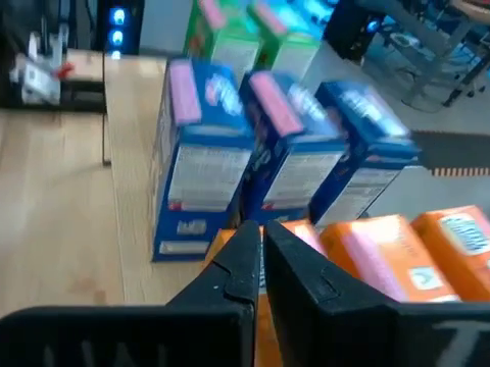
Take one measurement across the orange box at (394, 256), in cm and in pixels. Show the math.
Actual size ≈ 5.3 cm
Opposite edges: (337, 223), (452, 289)
Size in pixels = √((452 − 337)² + (289 − 223)²) = 133 px
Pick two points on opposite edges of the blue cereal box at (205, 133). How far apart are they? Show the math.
Actual size ≈ 13.3 cm
Opposite edges: (187, 259), (216, 65)
Size in pixels = √((216 − 187)² + (259 − 65)²) = 196 px
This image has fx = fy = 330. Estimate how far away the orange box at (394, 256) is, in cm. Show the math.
Distance = focal length × actual size ÷ size in pixels = 330 × 5.3 ÷ 133 = 13.2 cm
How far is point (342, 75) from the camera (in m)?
2.924
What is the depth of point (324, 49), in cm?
323.8
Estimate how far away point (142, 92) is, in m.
0.371
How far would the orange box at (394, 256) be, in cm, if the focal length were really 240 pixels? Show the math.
Distance = focal length × actual size ÷ size in pixels = 240 × 5.3 ÷ 133 = 9.6 cm
